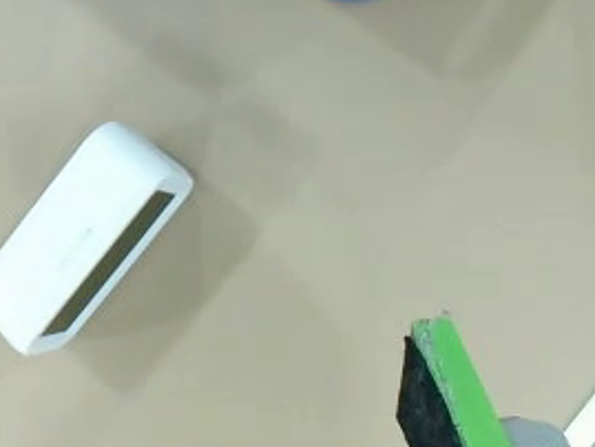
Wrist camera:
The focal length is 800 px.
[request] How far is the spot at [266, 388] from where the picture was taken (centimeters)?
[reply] 47.2
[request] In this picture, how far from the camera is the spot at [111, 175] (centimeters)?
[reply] 41.2
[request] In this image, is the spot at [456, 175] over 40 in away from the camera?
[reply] nope
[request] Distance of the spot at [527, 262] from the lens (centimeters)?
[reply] 45.5
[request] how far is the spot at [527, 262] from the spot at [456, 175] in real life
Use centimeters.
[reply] 6.5
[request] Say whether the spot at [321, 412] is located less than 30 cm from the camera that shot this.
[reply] nope
